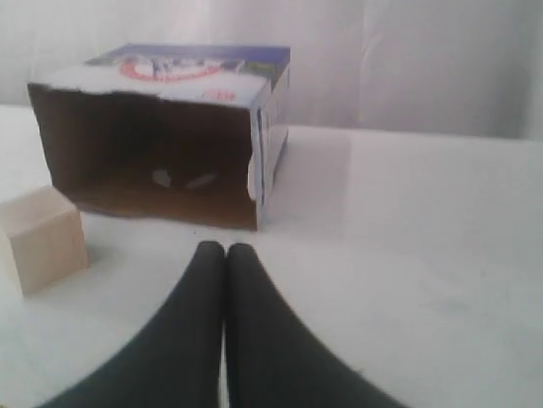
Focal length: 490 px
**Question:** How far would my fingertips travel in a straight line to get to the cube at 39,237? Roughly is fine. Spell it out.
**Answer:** Thirteen inches

